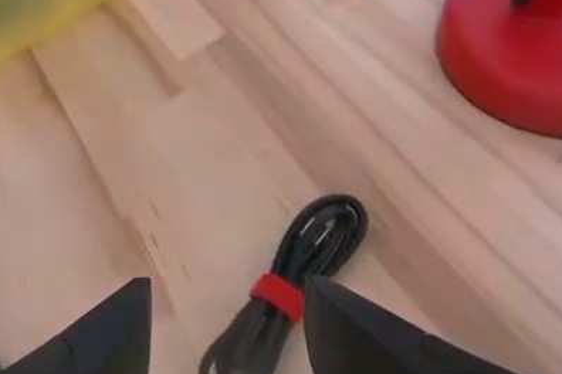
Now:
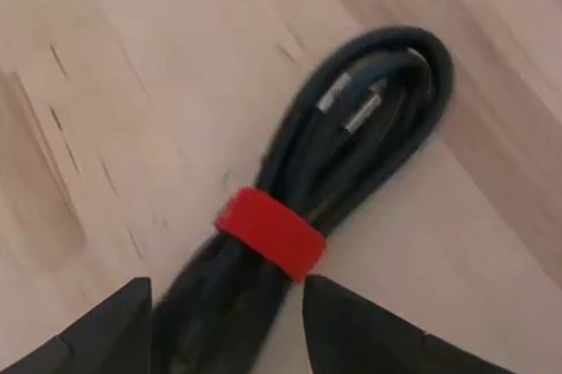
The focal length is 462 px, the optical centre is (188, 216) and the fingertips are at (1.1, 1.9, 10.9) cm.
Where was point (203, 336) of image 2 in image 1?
[246, 353]
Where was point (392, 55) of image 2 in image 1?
[338, 207]
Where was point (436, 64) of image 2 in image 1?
[359, 212]
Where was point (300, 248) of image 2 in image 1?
[296, 304]
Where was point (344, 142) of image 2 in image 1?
[313, 252]
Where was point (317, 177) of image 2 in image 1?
[301, 269]
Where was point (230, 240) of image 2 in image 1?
[258, 300]
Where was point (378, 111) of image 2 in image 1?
[330, 236]
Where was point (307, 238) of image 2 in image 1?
[299, 299]
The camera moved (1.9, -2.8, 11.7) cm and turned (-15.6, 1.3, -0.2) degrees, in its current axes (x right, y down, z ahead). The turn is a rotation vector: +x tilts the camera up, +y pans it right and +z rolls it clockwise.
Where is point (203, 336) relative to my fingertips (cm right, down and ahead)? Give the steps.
In image 1: (246, 353)
Lens distortion: small
Corrected for the turn = (246, 353) rotated by (15.6, -1.3, 0.2) degrees = (233, 223)
Shift in y = 223 - 336 = -113 px
Pixels from centre = 223 - 216 = 7 px
Depth = (focal length * move down - pixels from centre * move ahead) / shift = (462 * (-2.8) - 7 * 11.7) / (-113) = (-1293.6 - 81.9) / (-113) = -1375.5 / (-113) = 12.2 cm
Right of the camera = (x - centre x) * depth / focal length = (203 - 188) * 12.2 / 462 = 0.4 cm
Down from the camera = (y - centre y) * depth / focal length = (336 - 216) * 12.2 / 462 = 3.2 cm
From the fingertips = (right, down, depth) - fingertips = (0.4, 3.2, 12.2) - (1.1, 1.9, 10.9) = (-0.7, 1.3, 1.3) cm
Would the fingertips close on that exact spot? maybe
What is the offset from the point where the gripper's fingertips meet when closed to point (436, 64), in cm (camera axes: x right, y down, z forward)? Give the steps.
In image 1: (359, 212)
Lens distortion: small
Corrected for the turn = (359, 212) rotated by (15.6, -1.3, 0.2) degrees = (354, 84)
Shift in x = 354 - 436 = -82 px
Pixels from centre = 354 - 188 = 166 px
Depth = (focal length * move right - pixels from centre * move ahead) / shift = (462 * 1.9 - 166 * 11.7) / (-82) = (877.8 - 1942.2) / (-82) = -1064.4 / (-82) = 13.0 cm
Right of the camera = (x - centre x) * depth / focal length = (436 - 188) * 13.0 / 462 = 7.0 cm
Down from the camera = (y - centre y) * depth / focal length = (64 - 216) * 13.0 / 462 = -4.3 cm
From the fingertips = (right, down, depth) - fingertips = (7.0, -4.3, 13.0) - (1.1, 1.9, 10.9) = (5.9, -6.2, 2.1) cm
Would the fingertips close on that exact spot? no
